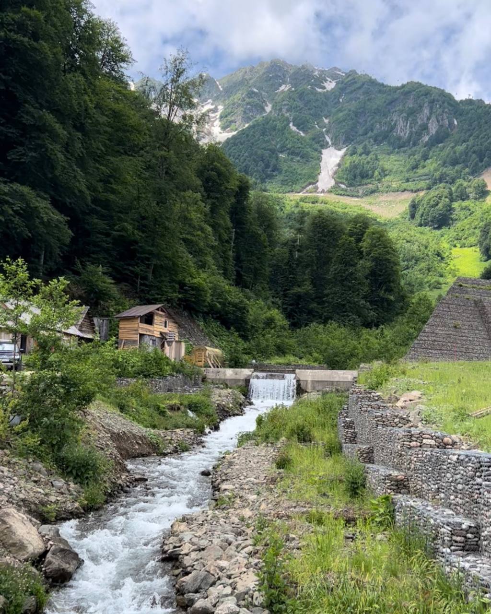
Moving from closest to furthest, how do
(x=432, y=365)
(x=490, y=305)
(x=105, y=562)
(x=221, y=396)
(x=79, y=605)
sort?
(x=79, y=605), (x=105, y=562), (x=432, y=365), (x=221, y=396), (x=490, y=305)

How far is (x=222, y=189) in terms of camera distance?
58125mm

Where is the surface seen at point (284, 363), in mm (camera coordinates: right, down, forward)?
(3282, 4831, 40938)

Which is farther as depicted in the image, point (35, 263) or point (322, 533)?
point (35, 263)

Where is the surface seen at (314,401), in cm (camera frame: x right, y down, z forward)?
(356, 486, 2473)

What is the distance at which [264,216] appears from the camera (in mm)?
68688

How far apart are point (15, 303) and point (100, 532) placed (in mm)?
6732

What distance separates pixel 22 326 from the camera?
42.2 ft

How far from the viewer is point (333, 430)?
1870cm

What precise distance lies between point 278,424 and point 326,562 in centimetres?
1248

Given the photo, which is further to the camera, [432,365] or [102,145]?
[102,145]

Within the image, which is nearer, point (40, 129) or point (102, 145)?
point (40, 129)

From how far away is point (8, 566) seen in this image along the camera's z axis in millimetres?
7469

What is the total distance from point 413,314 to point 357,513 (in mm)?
51293

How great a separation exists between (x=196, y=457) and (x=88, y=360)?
18.8ft

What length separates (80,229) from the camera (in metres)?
37.0

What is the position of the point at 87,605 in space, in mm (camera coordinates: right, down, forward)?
(-2529, 4785, 7730)

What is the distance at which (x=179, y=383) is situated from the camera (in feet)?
91.9

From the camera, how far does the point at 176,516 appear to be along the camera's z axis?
11.5 metres

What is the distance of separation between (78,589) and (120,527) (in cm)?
249

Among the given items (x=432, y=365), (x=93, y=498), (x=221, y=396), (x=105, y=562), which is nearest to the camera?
(x=105, y=562)

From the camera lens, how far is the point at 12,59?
29219mm

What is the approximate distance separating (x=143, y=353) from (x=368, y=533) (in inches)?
819
